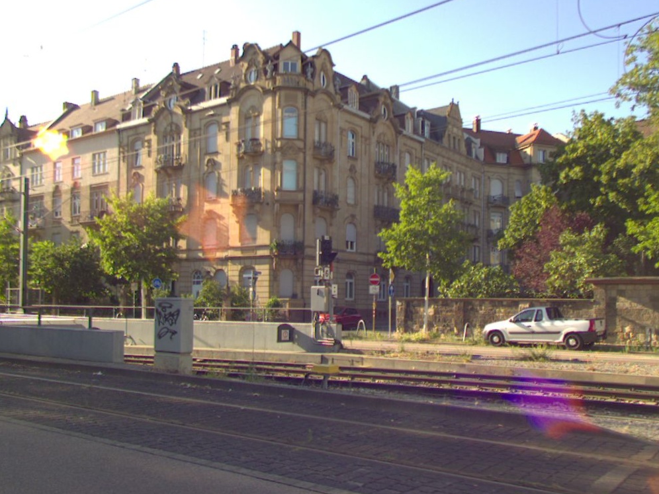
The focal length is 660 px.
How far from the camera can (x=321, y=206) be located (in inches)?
1865

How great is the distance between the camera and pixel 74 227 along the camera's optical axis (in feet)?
197

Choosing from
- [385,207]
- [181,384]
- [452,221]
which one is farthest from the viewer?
[385,207]

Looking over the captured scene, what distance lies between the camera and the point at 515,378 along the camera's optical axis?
14664 millimetres

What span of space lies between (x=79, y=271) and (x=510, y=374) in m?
41.1

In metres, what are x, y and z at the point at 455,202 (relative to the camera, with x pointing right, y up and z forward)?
(5.64, 1.93, 30.31)

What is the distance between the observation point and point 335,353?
62.3 ft

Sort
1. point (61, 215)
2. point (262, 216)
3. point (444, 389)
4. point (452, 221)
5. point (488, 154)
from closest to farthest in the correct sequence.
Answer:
1. point (444, 389)
2. point (452, 221)
3. point (262, 216)
4. point (61, 215)
5. point (488, 154)

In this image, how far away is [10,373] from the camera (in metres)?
12.3

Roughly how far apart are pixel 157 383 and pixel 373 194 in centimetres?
4422

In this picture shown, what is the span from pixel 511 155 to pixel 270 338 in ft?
199

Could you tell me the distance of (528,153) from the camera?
244 feet

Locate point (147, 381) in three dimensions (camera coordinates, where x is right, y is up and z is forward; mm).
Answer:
(-3178, -2284, 11245)

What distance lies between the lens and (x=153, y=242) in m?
37.6

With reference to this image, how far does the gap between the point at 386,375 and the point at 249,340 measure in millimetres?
7667

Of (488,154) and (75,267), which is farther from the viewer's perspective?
(488,154)

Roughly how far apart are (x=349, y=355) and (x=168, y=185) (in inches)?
1500

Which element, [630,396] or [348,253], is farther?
[348,253]

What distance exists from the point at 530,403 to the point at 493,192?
64668mm

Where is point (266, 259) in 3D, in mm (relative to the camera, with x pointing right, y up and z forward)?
(-4473, -854, 46039)

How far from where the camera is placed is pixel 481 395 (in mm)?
11916

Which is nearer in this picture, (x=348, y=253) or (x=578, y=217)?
(x=578, y=217)

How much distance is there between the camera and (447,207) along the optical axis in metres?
30.3
